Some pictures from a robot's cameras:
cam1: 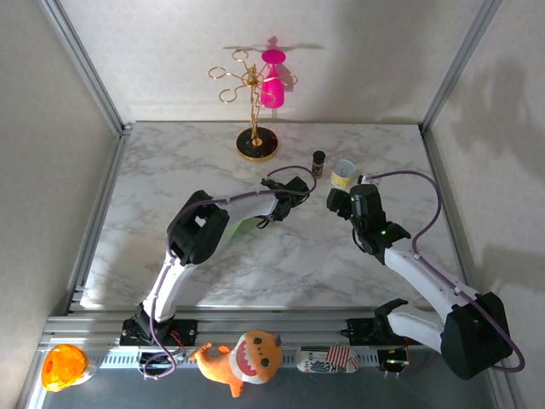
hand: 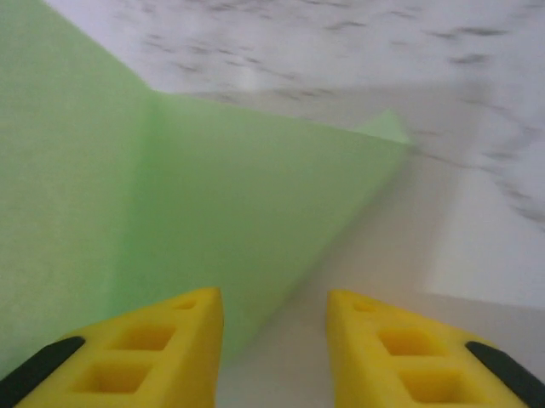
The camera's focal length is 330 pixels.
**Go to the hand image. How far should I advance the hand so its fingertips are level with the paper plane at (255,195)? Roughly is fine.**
about 1 inch

